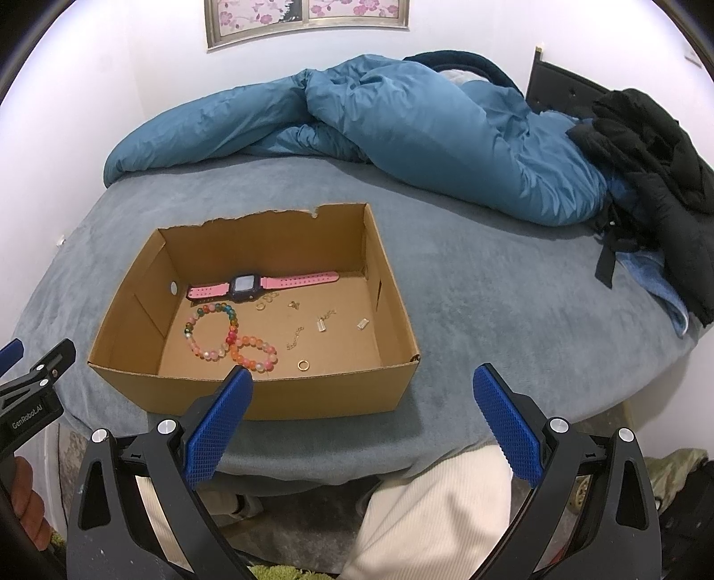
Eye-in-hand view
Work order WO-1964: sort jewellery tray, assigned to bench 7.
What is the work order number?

WO-1964

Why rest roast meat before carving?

Resting lets the juices settle, so less is lost when it's cut.

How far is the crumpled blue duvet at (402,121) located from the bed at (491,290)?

Roughly 0.345 meters

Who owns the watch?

The photo can't show who owns the watch.

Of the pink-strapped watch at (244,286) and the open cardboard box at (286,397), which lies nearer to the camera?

The open cardboard box

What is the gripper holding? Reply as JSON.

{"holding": null}

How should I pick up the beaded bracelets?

Gently, without stretching the string.

